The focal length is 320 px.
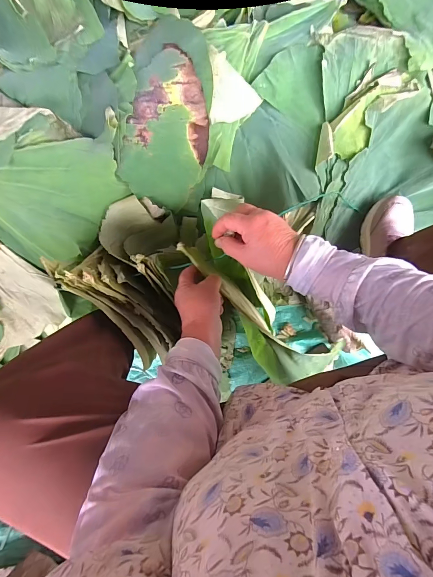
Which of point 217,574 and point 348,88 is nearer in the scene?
point 217,574

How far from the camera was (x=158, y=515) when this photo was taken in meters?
0.236

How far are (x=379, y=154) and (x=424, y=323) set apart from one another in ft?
1.552

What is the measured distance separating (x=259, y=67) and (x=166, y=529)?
2.255 ft

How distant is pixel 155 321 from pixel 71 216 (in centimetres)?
25.5

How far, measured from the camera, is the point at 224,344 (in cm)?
69.9

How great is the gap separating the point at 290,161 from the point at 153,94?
27.6 cm

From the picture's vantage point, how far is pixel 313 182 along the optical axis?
0.602 meters

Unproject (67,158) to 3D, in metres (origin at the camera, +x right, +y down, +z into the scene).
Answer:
(-0.268, -0.234, 0.574)

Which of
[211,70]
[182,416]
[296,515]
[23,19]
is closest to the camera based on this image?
[296,515]

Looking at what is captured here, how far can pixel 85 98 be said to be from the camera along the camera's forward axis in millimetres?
629

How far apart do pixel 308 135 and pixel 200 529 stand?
623mm

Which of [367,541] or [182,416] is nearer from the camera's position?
[367,541]

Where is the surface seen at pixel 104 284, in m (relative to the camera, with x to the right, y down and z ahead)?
(-0.160, -0.006, 0.456)

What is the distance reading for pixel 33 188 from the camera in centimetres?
56.8

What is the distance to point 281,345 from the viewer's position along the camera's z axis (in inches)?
20.24

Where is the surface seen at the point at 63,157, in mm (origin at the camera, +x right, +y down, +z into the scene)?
(-275, -235, 573)

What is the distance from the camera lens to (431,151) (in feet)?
2.015

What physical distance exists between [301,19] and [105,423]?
2.492 feet

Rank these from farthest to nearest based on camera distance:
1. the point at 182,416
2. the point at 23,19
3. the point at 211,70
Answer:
the point at 23,19
the point at 211,70
the point at 182,416

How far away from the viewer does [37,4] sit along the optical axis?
25.67 inches

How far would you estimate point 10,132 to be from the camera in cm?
56.2

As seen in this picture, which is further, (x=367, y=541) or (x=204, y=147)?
(x=204, y=147)
